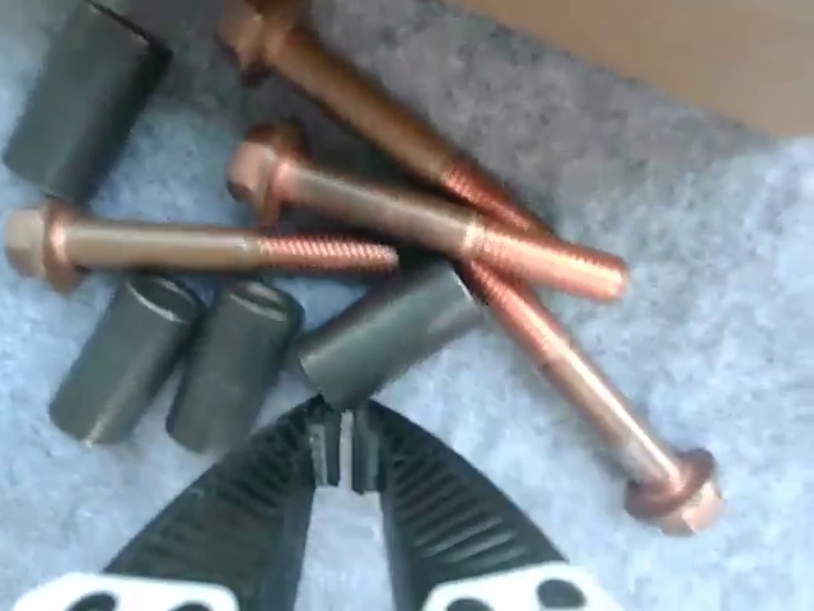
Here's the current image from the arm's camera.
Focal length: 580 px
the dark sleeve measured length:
3.6 cm
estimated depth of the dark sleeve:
11.4 cm
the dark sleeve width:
1.7 cm
